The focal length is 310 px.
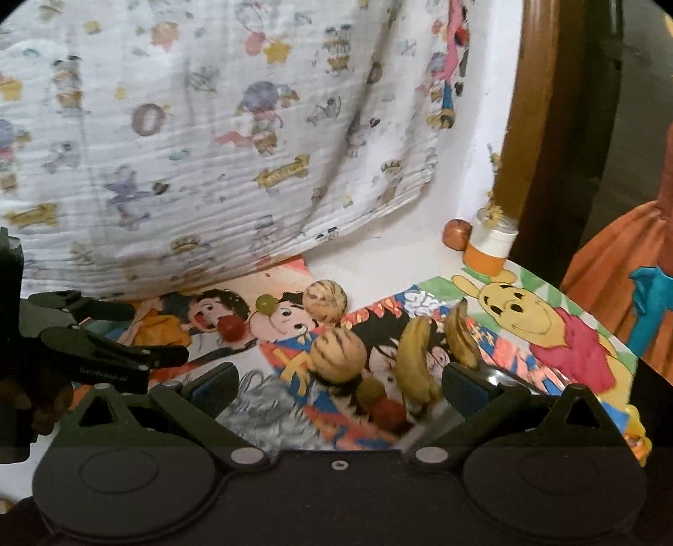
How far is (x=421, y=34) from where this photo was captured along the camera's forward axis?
1.116 ft

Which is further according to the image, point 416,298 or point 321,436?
point 416,298

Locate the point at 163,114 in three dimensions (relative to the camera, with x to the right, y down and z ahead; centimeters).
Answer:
(-17.3, -17.2, 23.9)

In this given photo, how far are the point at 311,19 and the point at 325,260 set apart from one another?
0.35 m

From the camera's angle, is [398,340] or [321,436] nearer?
[321,436]

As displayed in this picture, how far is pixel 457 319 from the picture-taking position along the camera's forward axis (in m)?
0.37

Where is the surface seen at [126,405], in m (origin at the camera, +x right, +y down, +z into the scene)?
(-0.058, 0.032, 0.068)

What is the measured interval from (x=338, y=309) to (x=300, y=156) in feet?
0.62

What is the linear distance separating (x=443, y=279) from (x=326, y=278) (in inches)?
7.62

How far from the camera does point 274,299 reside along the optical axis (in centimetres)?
39.0

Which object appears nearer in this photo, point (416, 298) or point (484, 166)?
point (416, 298)

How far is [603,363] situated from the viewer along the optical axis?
0.35 m

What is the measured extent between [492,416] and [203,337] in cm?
33.2

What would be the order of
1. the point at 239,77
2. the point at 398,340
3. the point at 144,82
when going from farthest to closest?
the point at 398,340
the point at 239,77
the point at 144,82

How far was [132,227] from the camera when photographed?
0.29m

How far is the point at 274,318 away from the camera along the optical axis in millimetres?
382

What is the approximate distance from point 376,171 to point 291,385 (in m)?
0.31

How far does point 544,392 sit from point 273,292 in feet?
1.21

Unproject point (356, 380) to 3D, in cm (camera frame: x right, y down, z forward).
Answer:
(1.7, 9.4, 31.4)

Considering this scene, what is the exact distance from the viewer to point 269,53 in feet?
0.85

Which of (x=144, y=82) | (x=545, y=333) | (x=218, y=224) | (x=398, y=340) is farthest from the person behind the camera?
(x=545, y=333)

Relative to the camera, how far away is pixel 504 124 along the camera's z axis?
0.49 m

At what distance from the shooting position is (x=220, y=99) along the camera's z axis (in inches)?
10.36
